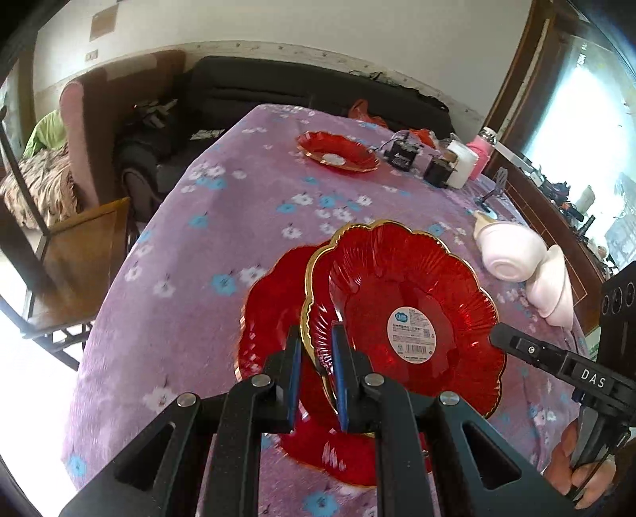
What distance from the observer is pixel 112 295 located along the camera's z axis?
167mm

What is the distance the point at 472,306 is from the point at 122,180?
1504 millimetres

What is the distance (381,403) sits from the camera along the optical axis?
68 mm

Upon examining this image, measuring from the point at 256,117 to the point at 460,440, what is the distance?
2.091 feet

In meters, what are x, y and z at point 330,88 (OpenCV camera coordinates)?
(0.083, -1.101, 1.198)

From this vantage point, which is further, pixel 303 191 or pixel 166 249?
pixel 303 191

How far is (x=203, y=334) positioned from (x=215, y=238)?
106 millimetres

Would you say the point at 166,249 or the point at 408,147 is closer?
the point at 166,249

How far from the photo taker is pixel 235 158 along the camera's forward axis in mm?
344

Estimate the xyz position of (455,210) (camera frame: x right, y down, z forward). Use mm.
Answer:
(290, -120, 444)

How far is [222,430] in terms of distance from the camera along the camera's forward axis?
54 mm

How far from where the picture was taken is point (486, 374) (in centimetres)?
14.2

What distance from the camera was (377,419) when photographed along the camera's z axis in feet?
0.212

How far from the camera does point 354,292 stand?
0.172 m

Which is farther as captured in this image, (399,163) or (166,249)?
(399,163)

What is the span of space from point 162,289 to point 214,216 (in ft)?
0.354

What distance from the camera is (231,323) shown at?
0.188 metres

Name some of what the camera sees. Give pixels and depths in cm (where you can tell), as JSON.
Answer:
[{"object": "wooden chair", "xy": [79, 254]}, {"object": "pink bottle", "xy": [483, 153], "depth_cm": 55.7}, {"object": "dark sofa", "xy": [278, 83], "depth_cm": 116.0}, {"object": "white cup", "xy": [463, 163], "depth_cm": 48.3}]
